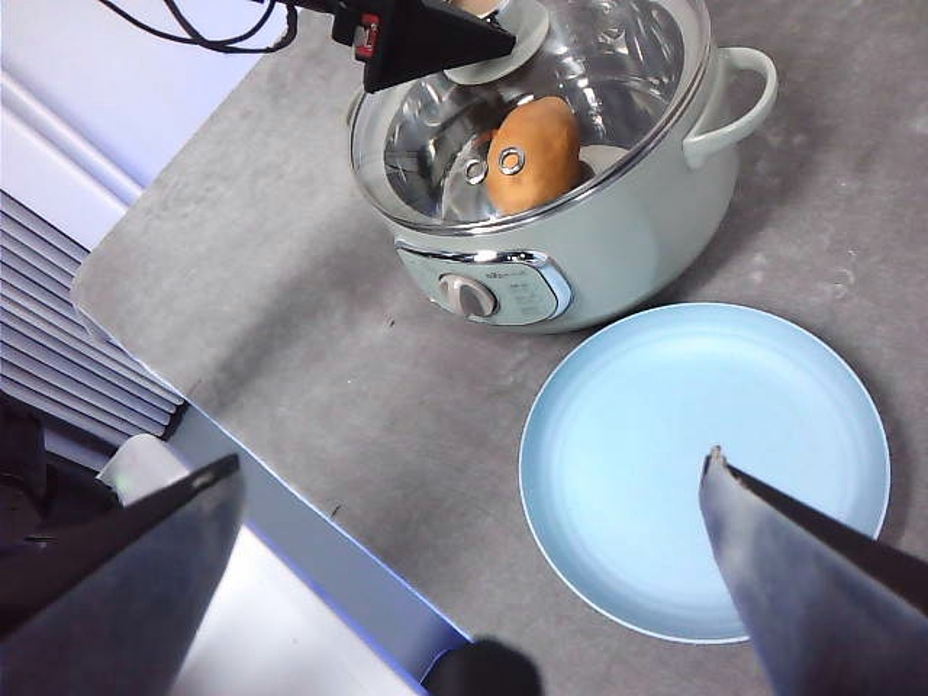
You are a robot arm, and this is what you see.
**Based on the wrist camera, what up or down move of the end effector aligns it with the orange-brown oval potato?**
0.036 meters up

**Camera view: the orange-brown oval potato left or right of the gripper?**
right

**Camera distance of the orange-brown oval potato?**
0.427 meters

